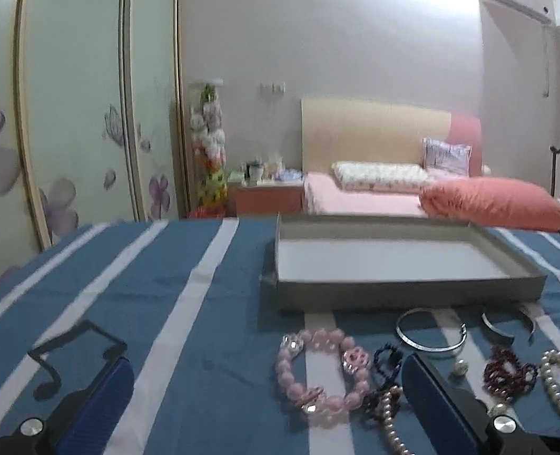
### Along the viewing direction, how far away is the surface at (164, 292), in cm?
The camera is 33 centimetres from the surface at (164, 292).

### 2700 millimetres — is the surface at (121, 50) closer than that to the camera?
Yes.

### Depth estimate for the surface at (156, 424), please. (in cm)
The camera is 17 centimetres from the surface at (156, 424).

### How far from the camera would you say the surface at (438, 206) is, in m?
That's 1.50 metres.

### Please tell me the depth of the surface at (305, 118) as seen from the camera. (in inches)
Estimated at 88 inches.

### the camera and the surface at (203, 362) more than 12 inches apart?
No.

